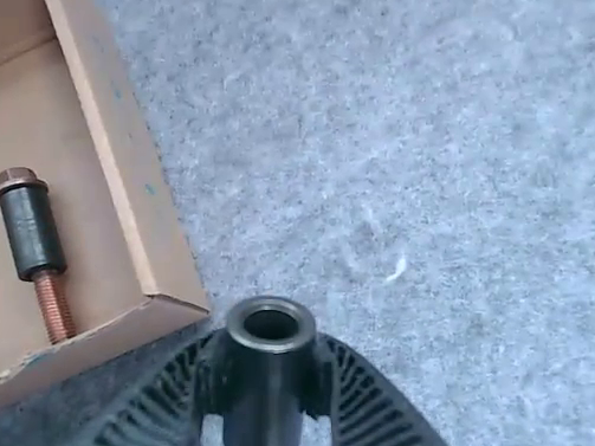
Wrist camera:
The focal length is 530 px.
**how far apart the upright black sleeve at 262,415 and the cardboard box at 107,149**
Approx. 10.2 centimetres.

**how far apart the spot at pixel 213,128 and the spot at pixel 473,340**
Approx. 13.2 centimetres.

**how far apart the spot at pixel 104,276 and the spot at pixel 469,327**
Approx. 14.1 centimetres.

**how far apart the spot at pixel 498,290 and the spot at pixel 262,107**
Approx. 11.7 centimetres.

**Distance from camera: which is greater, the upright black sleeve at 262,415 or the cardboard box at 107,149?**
The cardboard box.

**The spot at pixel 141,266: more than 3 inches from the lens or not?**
Yes.

